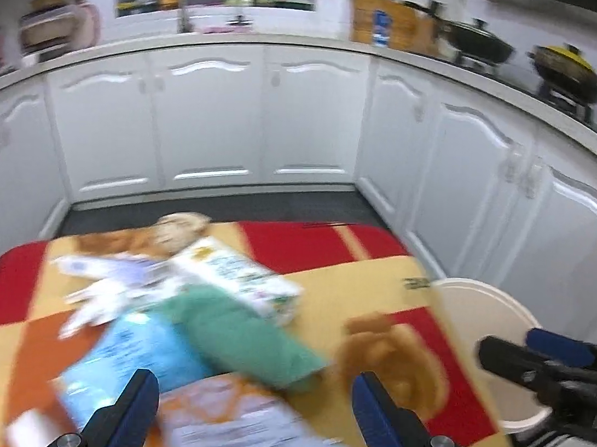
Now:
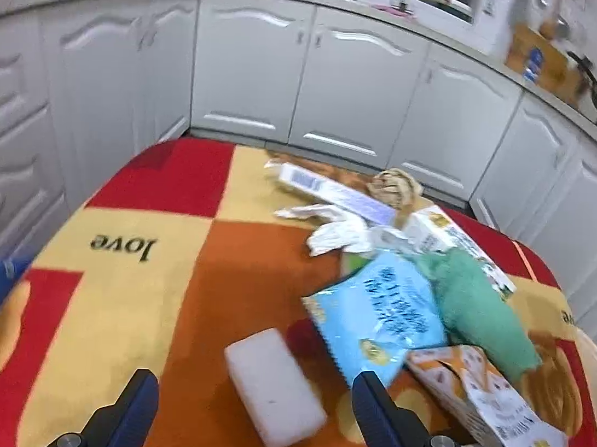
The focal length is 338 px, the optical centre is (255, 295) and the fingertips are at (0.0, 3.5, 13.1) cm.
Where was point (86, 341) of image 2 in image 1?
out of view
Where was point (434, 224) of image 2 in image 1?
[194, 261]
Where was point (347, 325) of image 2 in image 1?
[90, 392]
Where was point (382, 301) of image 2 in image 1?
[122, 361]
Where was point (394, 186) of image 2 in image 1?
[164, 235]
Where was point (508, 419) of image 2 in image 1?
[242, 446]
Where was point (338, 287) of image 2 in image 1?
[79, 363]
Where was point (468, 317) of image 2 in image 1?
[217, 347]
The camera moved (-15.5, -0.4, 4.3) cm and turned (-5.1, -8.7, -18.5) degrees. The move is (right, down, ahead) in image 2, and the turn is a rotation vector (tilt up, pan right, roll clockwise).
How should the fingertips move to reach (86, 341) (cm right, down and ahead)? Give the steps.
Same point in image 1: out of view, so can't triangulate
Estimated depth ≈ 20.1 cm
Right of the camera ≈ -11.1 cm
Down from the camera ≈ 3.1 cm
From the fingertips = (right, down, depth) - fingertips = (-11.1, 3.1, 20.1) - (0.0, 3.5, 13.1) = (-11.1, -0.4, 7.0) cm
If I closed now, would that point be between the fingertips? no
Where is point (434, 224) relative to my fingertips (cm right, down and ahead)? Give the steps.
Same point in image 1: (194, 261)
Lens distortion: too large to triangulate
Estimated depth ≈ 27.0 cm
Right of the camera ≈ 16.2 cm
Down from the camera ≈ -6.4 cm
From the fingertips = (right, down, depth) - fingertips = (16.2, -6.4, 27.0) - (0.0, 3.5, 13.1) = (16.2, -9.9, 13.9) cm
If I closed now, would that point be between the fingertips? no
